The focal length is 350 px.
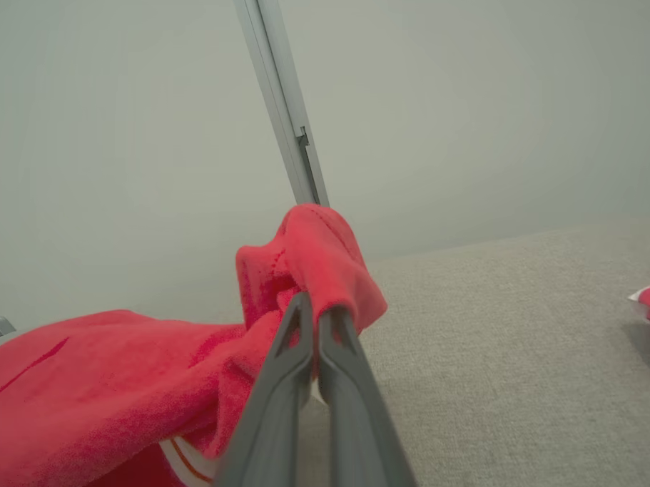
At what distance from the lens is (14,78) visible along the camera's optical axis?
0.66m

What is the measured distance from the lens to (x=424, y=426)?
0.20m

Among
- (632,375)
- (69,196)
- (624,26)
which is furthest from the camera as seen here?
(69,196)

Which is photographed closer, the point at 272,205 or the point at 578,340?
the point at 578,340

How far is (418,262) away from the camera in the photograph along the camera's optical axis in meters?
0.39

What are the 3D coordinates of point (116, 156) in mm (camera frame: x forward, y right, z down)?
(714, -430, -179)

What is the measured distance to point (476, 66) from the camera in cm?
58.5

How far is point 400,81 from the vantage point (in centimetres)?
60.5

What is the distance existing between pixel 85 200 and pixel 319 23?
611mm

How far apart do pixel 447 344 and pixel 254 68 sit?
1.861 ft

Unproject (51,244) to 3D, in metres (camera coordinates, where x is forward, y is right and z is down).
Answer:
(0.826, -0.675, 0.001)

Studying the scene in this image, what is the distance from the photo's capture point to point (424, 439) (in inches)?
7.58

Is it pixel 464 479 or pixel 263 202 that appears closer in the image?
pixel 464 479

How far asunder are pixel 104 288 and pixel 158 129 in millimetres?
457

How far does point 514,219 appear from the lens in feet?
2.26

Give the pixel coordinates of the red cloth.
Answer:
[310,269]

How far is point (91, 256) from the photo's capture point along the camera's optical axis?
830 mm

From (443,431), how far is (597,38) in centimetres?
64.3
